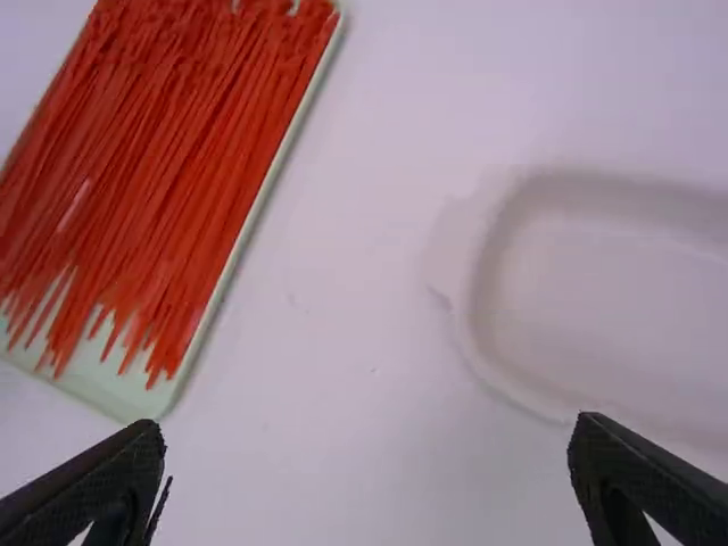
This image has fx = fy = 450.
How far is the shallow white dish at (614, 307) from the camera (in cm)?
25.0
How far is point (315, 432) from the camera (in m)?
0.28
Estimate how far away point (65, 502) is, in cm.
6.5
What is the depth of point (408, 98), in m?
0.34
